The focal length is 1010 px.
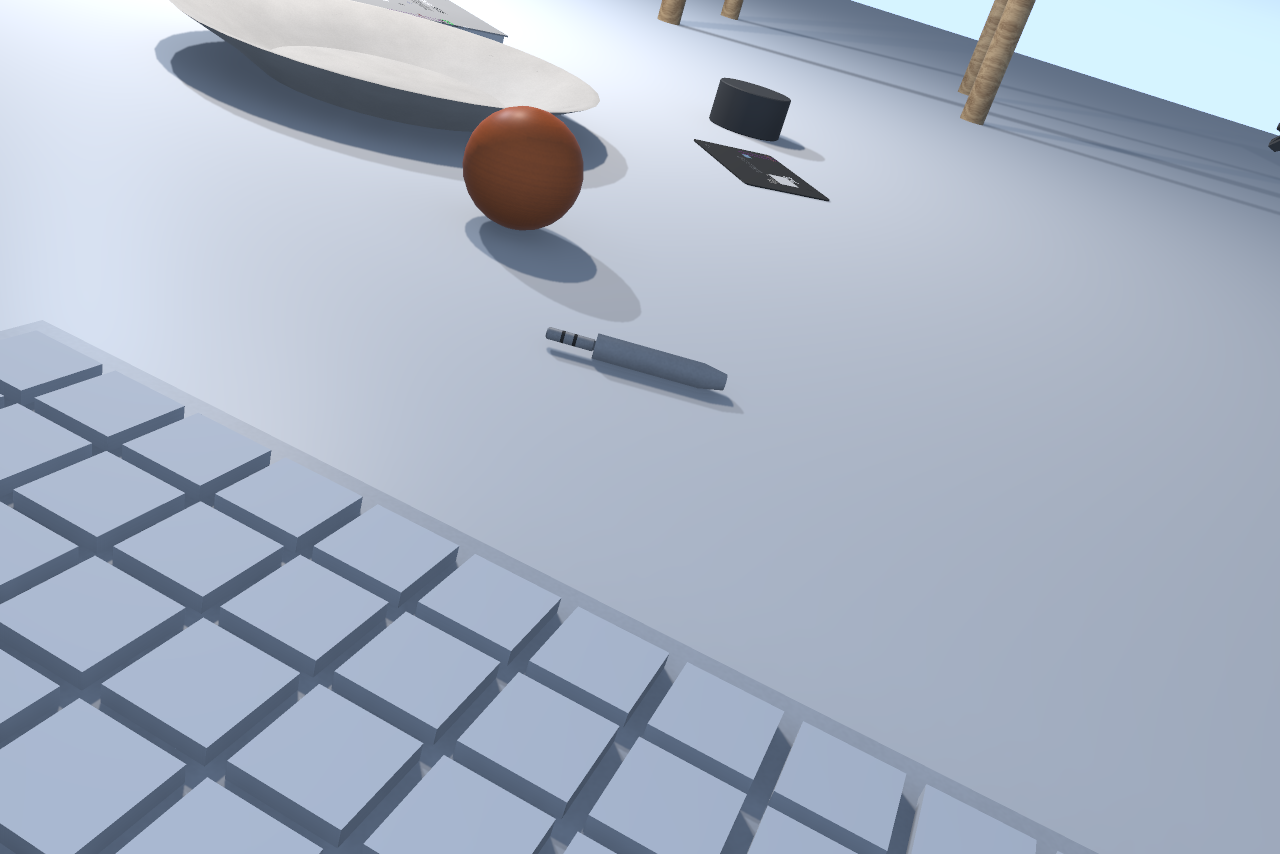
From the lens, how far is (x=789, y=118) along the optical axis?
0.795m

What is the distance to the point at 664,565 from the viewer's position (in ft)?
0.669

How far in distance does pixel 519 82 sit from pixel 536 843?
49.9cm

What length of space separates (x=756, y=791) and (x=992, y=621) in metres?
0.103

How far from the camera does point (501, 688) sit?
14.1 centimetres

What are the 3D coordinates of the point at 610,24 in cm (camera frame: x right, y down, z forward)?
(-3.0, -41.1, 102.9)

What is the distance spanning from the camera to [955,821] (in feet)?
0.454

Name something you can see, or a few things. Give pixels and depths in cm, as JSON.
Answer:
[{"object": "plate", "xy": [389, 61], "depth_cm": 54.6}, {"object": "plug", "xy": [644, 359], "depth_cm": 28.0}]

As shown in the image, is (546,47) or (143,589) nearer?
(143,589)

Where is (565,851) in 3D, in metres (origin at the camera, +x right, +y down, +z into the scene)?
(-0.009, 0.049, 0.117)

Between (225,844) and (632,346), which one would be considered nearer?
(225,844)

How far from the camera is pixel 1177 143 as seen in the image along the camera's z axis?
73.34 inches

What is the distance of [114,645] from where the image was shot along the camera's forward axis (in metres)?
0.125

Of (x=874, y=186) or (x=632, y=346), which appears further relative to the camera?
(x=874, y=186)

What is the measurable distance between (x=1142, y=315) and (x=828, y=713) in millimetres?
429

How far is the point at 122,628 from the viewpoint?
0.128 meters

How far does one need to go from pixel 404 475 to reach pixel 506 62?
0.421 metres

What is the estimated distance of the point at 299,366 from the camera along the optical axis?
0.769ft
